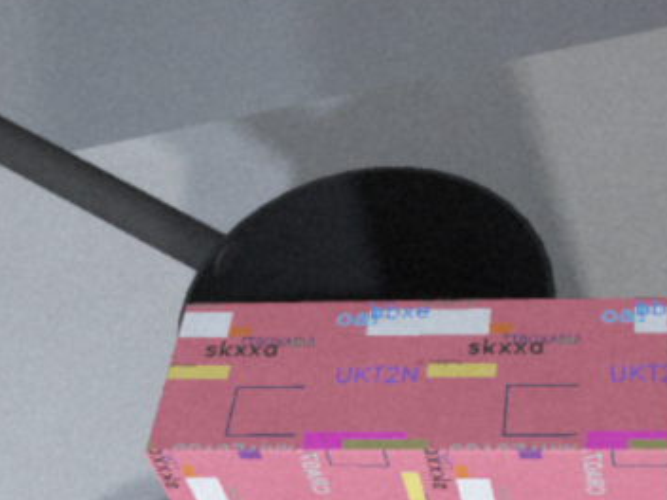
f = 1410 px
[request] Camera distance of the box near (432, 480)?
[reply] 17.4 in.
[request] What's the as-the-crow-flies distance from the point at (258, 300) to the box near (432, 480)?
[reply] 10.9 in.
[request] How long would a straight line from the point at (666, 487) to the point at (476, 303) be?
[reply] 3.4 in.
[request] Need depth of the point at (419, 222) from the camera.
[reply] 27.7 in.
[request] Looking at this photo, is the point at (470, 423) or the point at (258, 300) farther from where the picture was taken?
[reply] The point at (258, 300).
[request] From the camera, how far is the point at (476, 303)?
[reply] 18.3 in.
